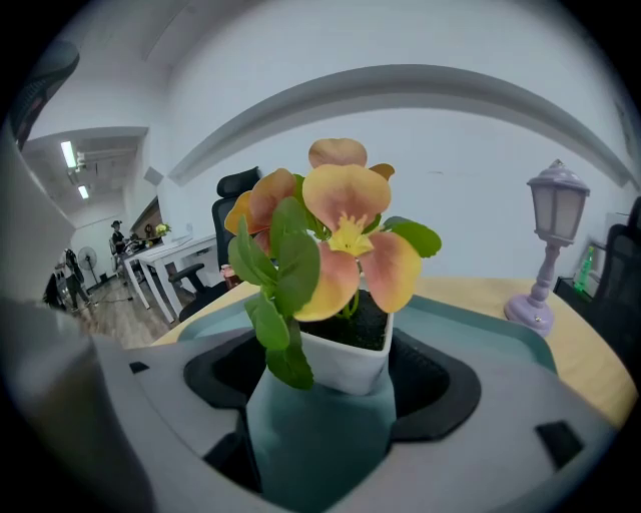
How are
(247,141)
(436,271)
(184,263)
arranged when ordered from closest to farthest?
(436,271), (247,141), (184,263)

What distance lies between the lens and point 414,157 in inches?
24.10

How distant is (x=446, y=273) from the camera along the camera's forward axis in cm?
73.5

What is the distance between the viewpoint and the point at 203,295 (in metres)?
0.800

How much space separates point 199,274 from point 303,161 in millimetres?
1970

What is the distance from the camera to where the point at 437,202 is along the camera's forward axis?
644 mm

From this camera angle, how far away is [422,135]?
0.556 m

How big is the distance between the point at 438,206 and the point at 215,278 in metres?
2.179

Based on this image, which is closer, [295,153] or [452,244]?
[452,244]

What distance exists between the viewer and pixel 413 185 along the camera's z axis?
2.174 ft

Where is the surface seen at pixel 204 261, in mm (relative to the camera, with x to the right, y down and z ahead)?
(-1409, 86, 1545)

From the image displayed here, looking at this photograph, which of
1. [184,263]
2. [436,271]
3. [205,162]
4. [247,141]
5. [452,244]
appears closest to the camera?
[452,244]

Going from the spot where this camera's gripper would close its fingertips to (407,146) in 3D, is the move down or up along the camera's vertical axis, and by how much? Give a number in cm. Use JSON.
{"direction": "up", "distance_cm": 59.1}

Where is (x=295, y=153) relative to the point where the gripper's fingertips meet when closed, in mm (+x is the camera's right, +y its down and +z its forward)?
(-151, -657, 700)

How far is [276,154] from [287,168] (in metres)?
0.131

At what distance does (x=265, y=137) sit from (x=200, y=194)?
37.66 inches

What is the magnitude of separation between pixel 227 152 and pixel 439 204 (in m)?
1.504

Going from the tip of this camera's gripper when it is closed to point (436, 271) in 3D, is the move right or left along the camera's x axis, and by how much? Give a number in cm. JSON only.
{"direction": "right", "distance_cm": 67.1}

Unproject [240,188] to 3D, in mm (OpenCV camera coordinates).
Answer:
(-562, -450, 923)

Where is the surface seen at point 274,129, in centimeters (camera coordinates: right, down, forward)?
(-30.5, -80.1, 78.8)

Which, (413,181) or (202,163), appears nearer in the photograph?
(413,181)

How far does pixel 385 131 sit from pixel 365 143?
0.404 feet

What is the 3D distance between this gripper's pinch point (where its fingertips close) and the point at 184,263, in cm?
247.6

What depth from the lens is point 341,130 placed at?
68.1cm

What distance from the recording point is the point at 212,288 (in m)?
0.911

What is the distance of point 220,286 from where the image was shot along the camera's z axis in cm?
95.0

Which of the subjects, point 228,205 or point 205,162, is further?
point 205,162
